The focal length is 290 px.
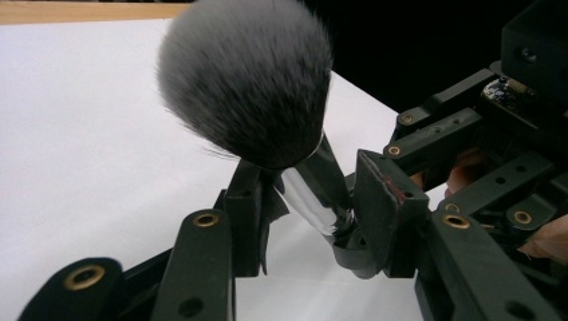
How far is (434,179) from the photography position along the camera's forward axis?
155 millimetres

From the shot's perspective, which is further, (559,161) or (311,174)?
(559,161)

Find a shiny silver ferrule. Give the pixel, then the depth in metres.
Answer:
[311, 197], 0.088 metres

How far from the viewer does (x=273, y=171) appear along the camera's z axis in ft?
0.27

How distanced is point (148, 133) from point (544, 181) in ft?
0.86

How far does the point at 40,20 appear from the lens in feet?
1.11

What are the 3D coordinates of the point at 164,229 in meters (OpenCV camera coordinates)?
(-0.080, 0.047, 0.194)

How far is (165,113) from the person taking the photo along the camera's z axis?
279 mm

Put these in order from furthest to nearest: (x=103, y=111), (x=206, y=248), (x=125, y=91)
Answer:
1. (x=125, y=91)
2. (x=103, y=111)
3. (x=206, y=248)

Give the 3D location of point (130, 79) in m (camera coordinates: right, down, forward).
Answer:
(-0.157, -0.083, 0.296)

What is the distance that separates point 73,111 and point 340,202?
0.25 metres

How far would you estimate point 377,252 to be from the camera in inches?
3.21

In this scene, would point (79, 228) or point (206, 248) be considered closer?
point (206, 248)

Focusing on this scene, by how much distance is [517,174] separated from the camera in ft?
0.36

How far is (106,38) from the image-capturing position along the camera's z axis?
13.14 inches

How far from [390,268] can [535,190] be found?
78 millimetres

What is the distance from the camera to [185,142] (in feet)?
0.85
